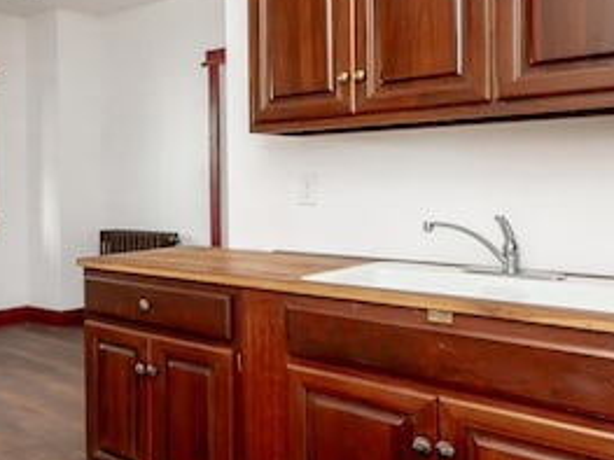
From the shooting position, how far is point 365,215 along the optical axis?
263 centimetres

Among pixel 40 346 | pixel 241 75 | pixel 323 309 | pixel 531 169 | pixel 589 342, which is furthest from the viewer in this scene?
pixel 40 346

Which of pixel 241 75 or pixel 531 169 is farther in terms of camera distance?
pixel 241 75

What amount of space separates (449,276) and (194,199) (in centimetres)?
312

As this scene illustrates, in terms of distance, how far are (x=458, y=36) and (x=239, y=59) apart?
1001 mm

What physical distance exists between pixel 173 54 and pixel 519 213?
354 cm

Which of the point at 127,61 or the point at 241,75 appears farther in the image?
the point at 127,61

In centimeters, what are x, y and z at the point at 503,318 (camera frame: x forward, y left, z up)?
(173, -43, -20)

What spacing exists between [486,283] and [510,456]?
0.62 m

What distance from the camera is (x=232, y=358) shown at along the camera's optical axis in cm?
217

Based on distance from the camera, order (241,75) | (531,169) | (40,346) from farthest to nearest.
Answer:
(40,346), (241,75), (531,169)

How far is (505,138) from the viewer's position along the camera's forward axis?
7.81 ft

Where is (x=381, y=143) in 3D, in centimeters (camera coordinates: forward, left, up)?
(259, -25, 32)

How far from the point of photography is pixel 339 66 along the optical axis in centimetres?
226

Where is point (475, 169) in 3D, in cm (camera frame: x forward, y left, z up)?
(243, -53, 21)

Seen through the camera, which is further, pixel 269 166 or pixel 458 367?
pixel 269 166

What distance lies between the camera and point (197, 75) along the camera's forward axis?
5.05 metres

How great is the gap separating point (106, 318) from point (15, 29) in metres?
3.90

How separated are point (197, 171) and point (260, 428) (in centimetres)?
324

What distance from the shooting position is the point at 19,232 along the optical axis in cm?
546

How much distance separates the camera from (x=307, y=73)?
2.33m

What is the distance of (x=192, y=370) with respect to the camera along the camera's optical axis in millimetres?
2250

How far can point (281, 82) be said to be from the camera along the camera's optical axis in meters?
2.39
